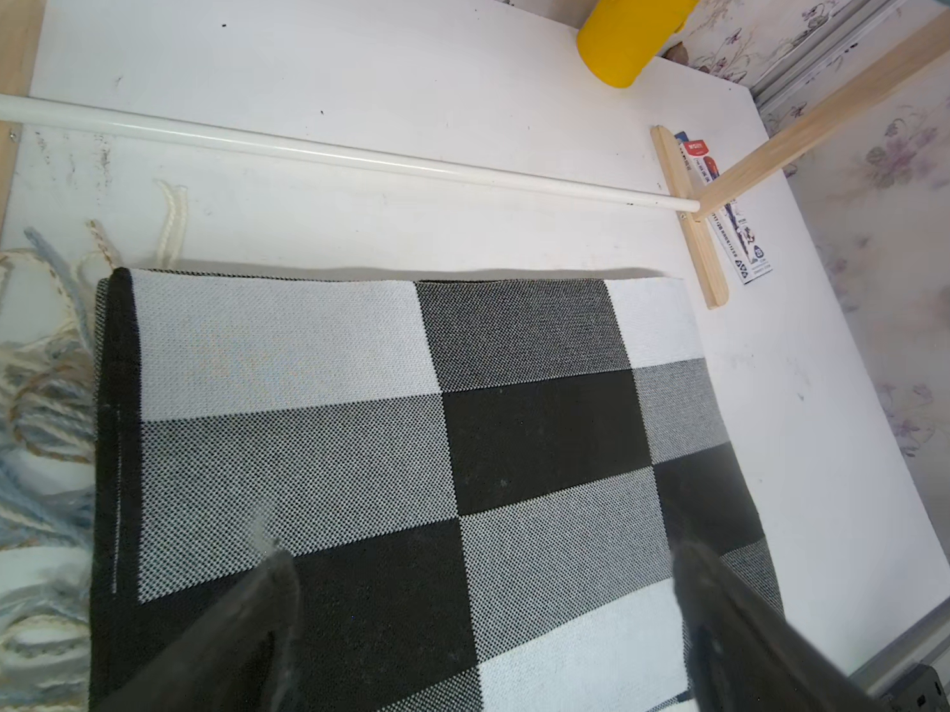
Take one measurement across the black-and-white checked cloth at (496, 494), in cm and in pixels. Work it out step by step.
Actual span ~ 44.8 cm
Opposite edges: (97, 488), (750, 498)
Span in pixels = sqrt((750 - 97)**2 + (498 - 488)**2) = 653 px
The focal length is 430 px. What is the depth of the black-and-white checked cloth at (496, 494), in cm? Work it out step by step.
Distance from the camera = focal length * actual span / span in pixels = 430 * 44.8 / 653 = 29.5 cm
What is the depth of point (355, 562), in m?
0.232
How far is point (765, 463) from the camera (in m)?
0.435
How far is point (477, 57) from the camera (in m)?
0.443
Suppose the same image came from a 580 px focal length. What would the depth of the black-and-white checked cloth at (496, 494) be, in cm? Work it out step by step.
Distance from the camera = focal length * actual span / span in pixels = 580 * 44.8 / 653 = 39.8 cm
